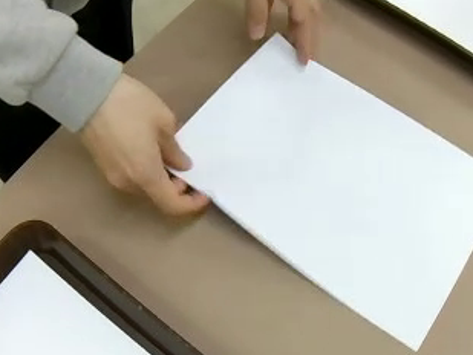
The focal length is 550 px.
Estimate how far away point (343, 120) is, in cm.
56.2
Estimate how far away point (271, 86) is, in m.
0.57
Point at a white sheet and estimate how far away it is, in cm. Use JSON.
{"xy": [345, 185], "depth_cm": 53.4}
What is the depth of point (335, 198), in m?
0.53
